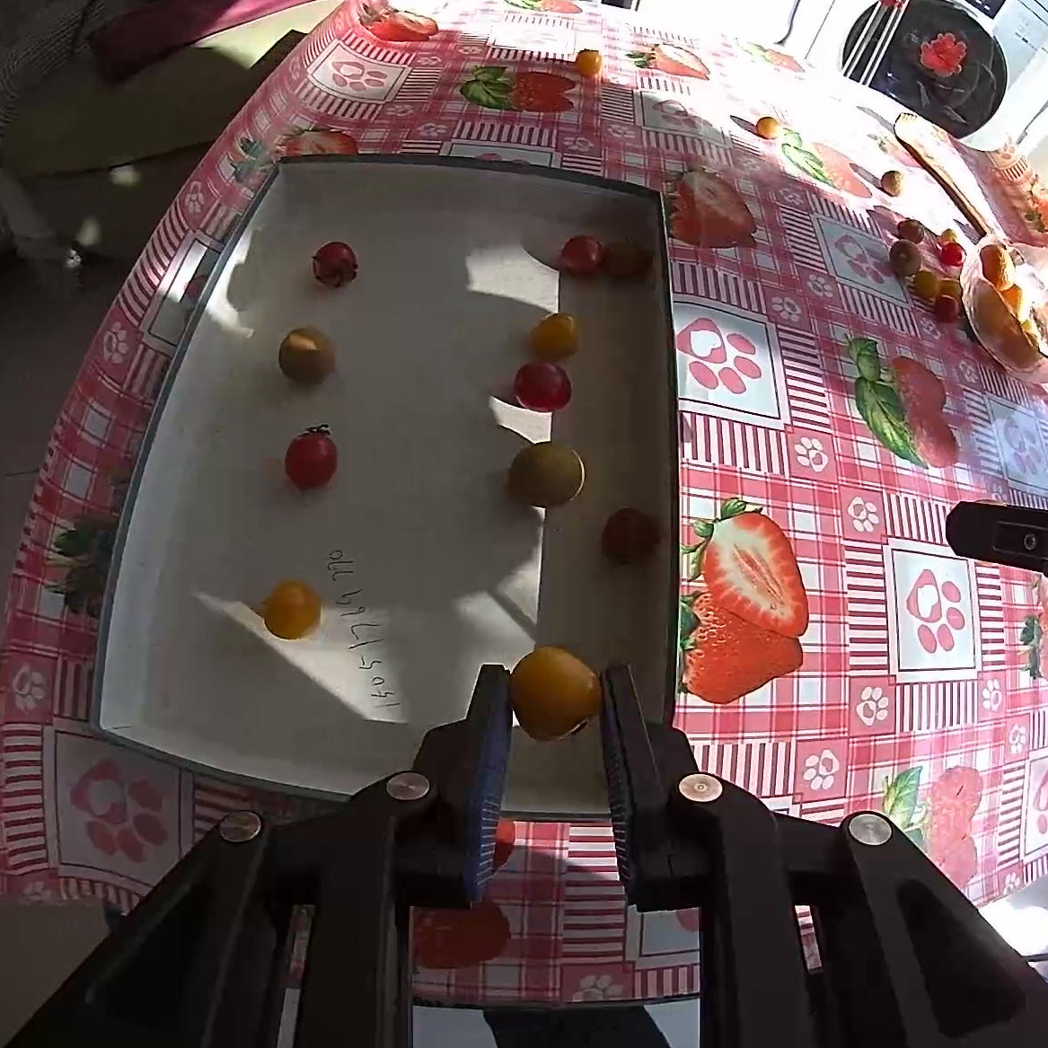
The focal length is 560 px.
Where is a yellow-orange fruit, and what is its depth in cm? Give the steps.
Location: (553, 694)
Opposite edges: (519, 661), (584, 726)
Apparent size = sqrt((584 - 519)^2 + (726 - 661)^2) = 92 px
True size: about 2.0 cm
Depth = focal length * true size / apparent size = 560 * 2.0 / 92 = 12.2 cm
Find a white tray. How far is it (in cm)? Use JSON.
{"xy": [408, 214], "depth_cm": 26.2}
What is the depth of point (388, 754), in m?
0.191
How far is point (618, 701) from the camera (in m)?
0.101
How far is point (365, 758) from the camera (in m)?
0.189
